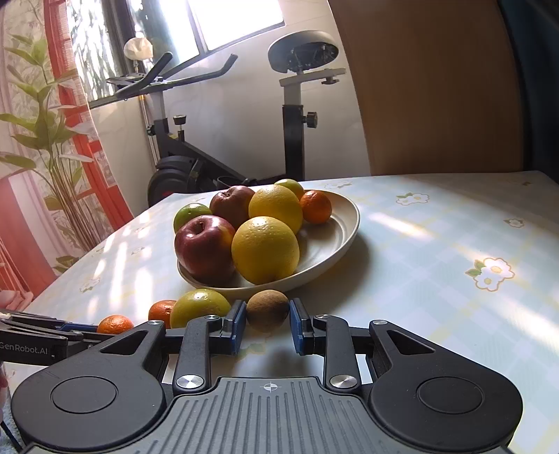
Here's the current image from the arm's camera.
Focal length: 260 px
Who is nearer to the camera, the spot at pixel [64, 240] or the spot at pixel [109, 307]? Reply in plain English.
Looks like the spot at pixel [109, 307].

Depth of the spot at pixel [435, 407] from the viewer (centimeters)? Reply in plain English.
Maybe 4.0 centimeters.

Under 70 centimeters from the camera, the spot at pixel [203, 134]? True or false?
False

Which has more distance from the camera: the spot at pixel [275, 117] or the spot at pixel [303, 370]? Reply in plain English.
The spot at pixel [275, 117], by depth.

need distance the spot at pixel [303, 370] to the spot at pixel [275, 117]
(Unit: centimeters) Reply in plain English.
About 109.6 centimeters, straight-line.

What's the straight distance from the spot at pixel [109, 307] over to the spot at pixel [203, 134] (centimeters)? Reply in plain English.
About 115.9 centimeters.

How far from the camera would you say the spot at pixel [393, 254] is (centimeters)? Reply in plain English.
Depth: 21.6 centimeters.

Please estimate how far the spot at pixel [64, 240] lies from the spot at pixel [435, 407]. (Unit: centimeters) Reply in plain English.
Approximately 96.0 centimeters.

